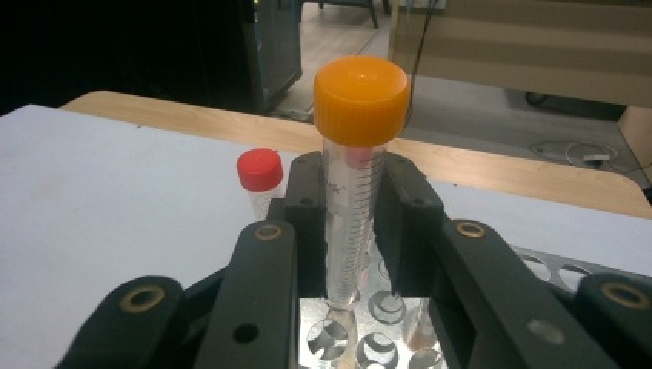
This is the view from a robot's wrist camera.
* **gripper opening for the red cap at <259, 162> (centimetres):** 2.0
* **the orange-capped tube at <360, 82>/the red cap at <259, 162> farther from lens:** red cap
